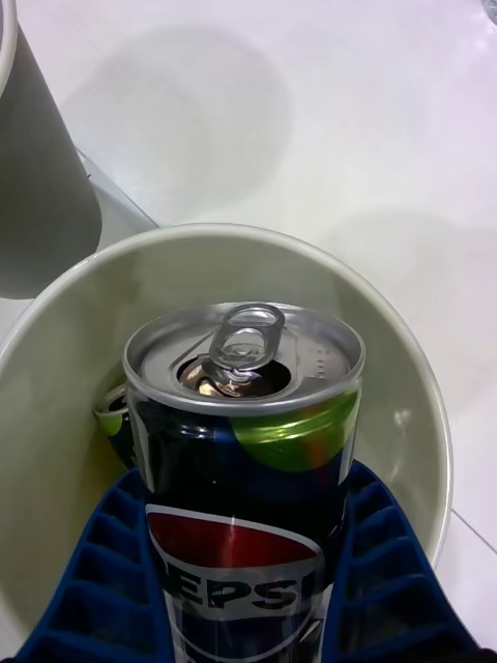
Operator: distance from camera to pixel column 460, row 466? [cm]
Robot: 39.4 centimeters
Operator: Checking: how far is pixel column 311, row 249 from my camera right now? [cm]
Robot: 19.5 centimeters
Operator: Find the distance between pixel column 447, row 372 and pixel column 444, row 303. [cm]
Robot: 7.3 centimeters
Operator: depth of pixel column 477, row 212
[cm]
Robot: 44.7 centimeters
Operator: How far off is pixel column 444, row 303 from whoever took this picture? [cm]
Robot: 42.7 centimeters
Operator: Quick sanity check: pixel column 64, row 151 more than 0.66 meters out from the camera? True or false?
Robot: false
